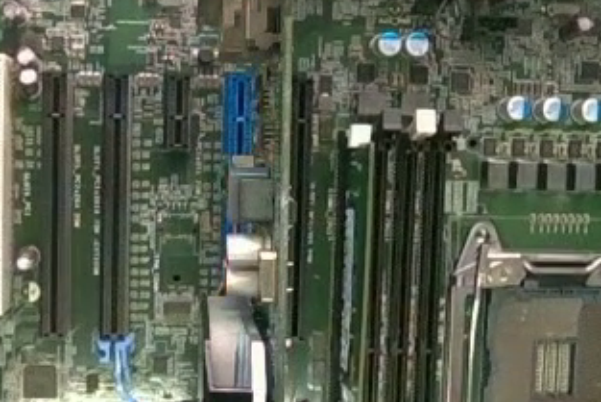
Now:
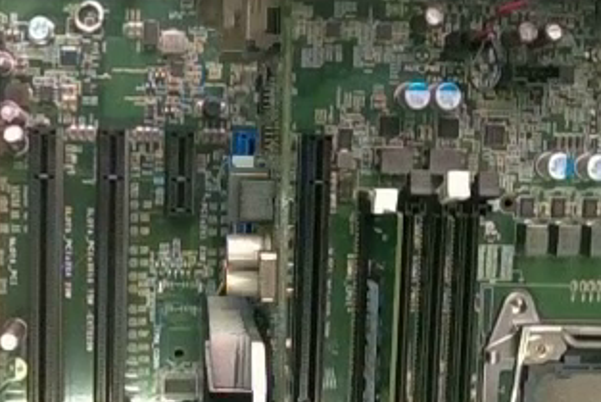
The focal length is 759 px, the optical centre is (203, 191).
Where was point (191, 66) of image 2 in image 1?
[187, 18]
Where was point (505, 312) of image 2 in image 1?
[471, 242]
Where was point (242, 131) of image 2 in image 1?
[233, 76]
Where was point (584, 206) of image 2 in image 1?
[541, 146]
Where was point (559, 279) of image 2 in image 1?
[519, 212]
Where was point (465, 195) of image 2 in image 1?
[432, 130]
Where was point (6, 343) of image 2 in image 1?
[22, 265]
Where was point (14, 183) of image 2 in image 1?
[28, 124]
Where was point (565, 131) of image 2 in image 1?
[524, 78]
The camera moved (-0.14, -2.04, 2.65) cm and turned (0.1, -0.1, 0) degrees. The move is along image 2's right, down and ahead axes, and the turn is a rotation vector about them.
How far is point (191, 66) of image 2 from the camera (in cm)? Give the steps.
Same point in image 1: (187, 18)
Lens distortion: small
Corrected for the turn = (187, 18) rotated by (-0.1, 0.1, 0) degrees = (188, 19)
Parallax in y = 19 − 66 = -47 px
Pixels from centre = 19 − 191 = -172 px
Depth = (focal length × move down − pixels from centre × move ahead) / parallax = (759 × (-2.04) − (-172) × 2.65) / (-47) = (-1548.36 − (-455.8)) / (-47) = -1092.56 / (-47) = 23.2 cm
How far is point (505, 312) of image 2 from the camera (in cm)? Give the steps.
Same point in image 1: (471, 242)
Lens distortion: small
Corrected for the turn = (471, 242) rotated by (-0.1, 0.1, 0) degrees = (473, 243)
Parallax in y = 243 − 312 = -69 px
Pixels from centre = 243 − 191 = 52 px
Depth = (focal length × move down − pixels from centre × move ahead) / parallax = (759 × (-2.04) − 52 × 2.65) / (-69) = (-1548.36 − 137.8) / (-69) = -1686.16 / (-69) = 24.4 cm
